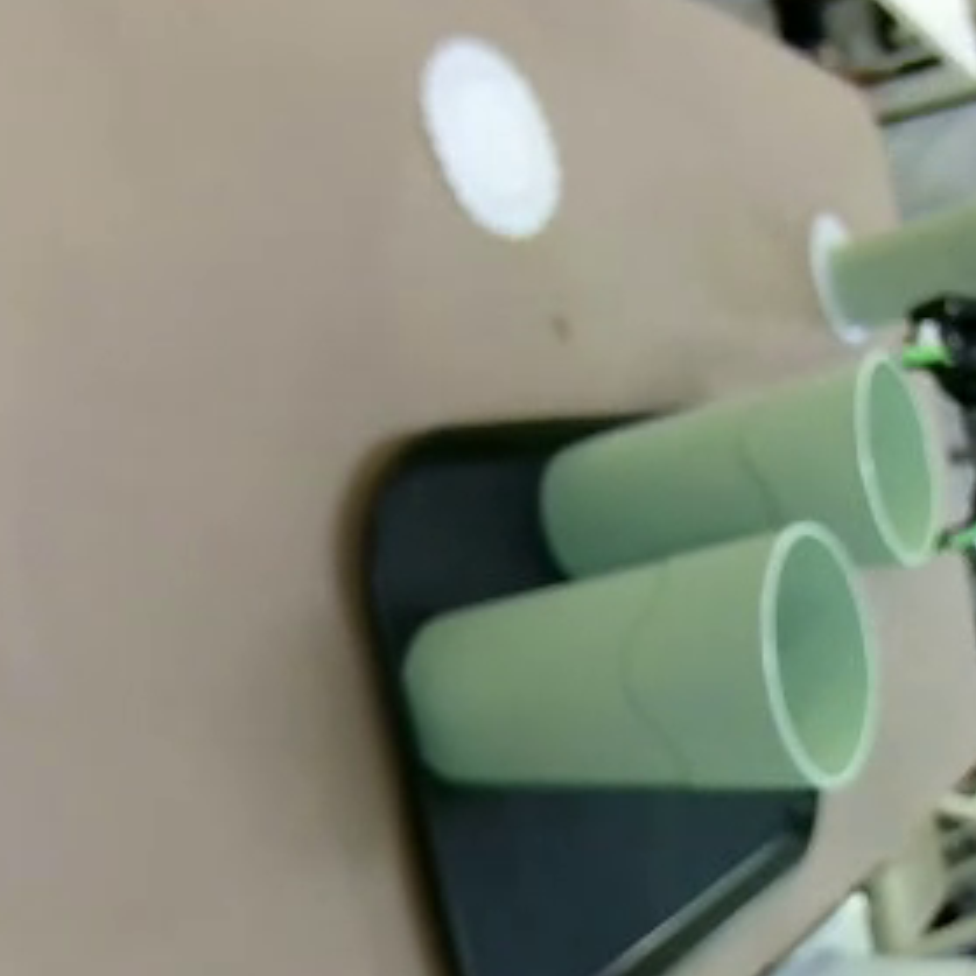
- how long the mint-green cup at (704, 669) in real life
- Around 17.0 centimeters, longest side.
- Width across the mint-green cup at (704, 669), please.
- Something like 7.3 centimeters.
- How far does the camera sit from the mint-green cup at (704, 669)?
- Around 39.3 centimeters.
